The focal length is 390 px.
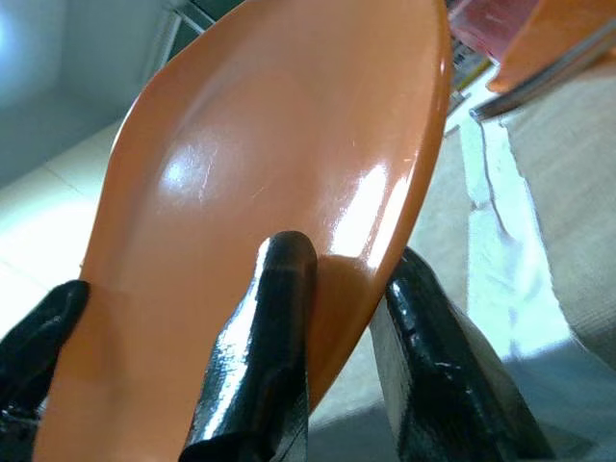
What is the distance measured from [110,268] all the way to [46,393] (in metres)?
0.074

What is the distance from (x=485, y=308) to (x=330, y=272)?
137mm

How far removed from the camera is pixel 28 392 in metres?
0.204

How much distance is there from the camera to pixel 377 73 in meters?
0.115

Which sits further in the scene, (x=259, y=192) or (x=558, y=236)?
(x=558, y=236)

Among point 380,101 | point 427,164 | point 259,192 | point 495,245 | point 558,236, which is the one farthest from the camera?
point 495,245

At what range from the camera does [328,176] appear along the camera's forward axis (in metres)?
0.122

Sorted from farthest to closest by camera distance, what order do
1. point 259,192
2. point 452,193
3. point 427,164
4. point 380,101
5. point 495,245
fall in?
point 452,193 → point 495,245 → point 259,192 → point 380,101 → point 427,164

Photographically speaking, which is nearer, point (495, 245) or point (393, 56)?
point (393, 56)

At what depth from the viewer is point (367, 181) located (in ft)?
0.342

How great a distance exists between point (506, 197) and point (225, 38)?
202 mm

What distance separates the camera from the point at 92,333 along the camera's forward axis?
0.716ft

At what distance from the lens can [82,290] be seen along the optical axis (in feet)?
0.775

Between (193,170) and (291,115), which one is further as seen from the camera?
(193,170)

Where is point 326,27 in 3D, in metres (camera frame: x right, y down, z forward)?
(0.008, -0.075, 0.147)

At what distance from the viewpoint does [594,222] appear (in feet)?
0.572

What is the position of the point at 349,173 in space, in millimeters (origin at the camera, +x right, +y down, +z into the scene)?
(13, -15, 113)

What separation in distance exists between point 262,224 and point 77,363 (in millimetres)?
150

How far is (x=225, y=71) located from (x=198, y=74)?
2.9 cm

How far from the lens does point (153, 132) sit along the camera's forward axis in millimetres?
257

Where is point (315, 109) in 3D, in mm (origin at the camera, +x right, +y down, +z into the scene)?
(3, -42, 139)

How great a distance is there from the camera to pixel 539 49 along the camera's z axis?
232mm

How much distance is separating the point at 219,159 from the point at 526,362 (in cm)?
16.5
